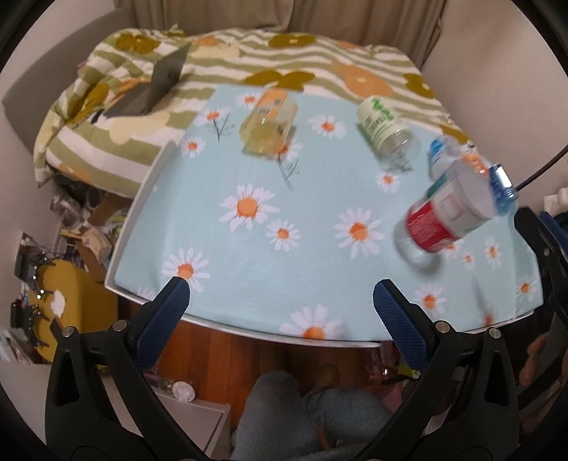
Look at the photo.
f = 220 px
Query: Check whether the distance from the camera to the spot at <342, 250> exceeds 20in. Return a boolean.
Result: false
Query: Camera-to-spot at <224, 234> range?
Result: 9.2in
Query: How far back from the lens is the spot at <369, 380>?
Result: 29.3in
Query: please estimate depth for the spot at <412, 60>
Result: 40.9in
